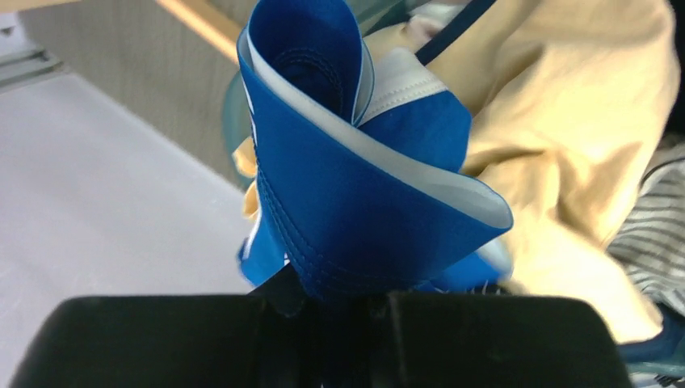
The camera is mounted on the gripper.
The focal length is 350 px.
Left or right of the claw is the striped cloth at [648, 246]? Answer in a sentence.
The side of the gripper that the striped cloth at [648, 246] is on is the right.

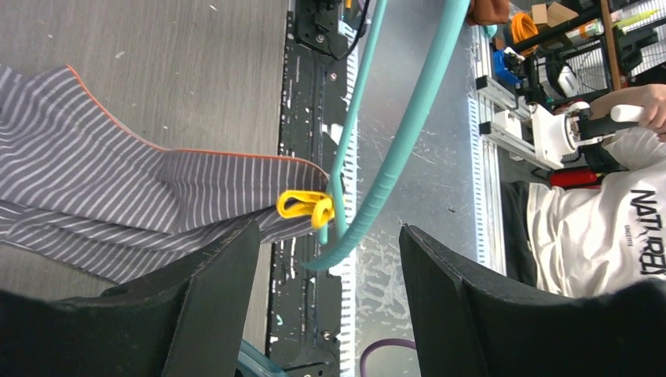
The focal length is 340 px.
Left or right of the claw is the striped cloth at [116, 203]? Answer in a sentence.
The side of the gripper that the striped cloth at [116, 203] is on is the left.

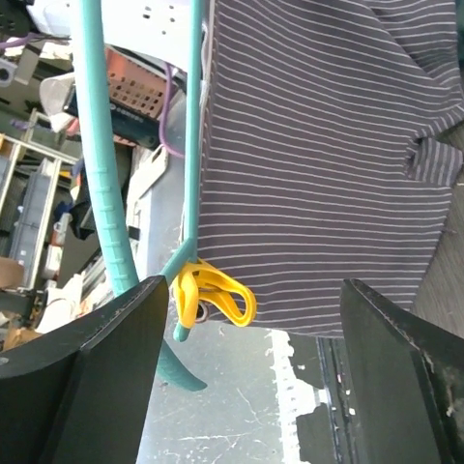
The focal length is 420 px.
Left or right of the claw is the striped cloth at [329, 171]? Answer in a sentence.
The side of the gripper that the striped cloth at [329, 171] is on is the right.

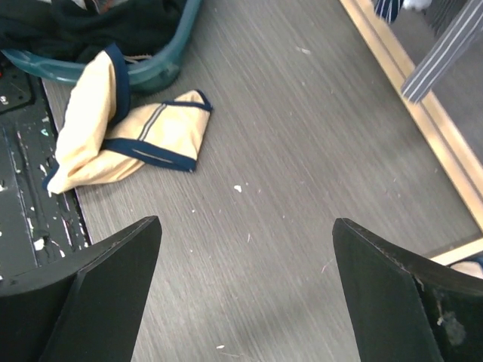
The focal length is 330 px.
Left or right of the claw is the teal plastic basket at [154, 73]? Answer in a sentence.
The side of the gripper that the teal plastic basket at [154, 73] is on is the left.

